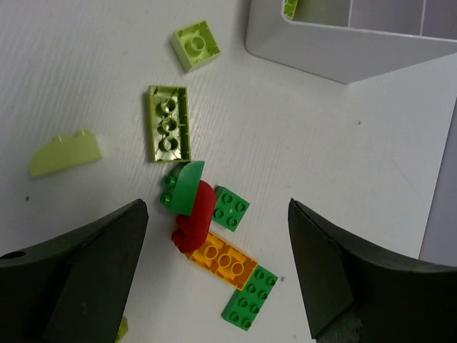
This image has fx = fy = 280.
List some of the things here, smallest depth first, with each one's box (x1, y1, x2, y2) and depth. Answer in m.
1. lime green toy brick: [29, 130, 102, 177]; 0.199 m
2. white divided box: [246, 0, 457, 84]; 0.231 m
3. green curved toy brick: [161, 161, 204, 216]; 0.232 m
4. green toy brick: [148, 86, 191, 162]; 0.237 m
5. red toy brick: [171, 181, 217, 254]; 0.237 m
6. green toy brick: [171, 21, 221, 72]; 0.253 m
7. orange toy brick: [189, 232, 258, 291]; 0.260 m
8. green toy brick: [213, 187, 250, 232]; 0.263 m
9. green toy brick: [221, 266, 278, 331]; 0.281 m

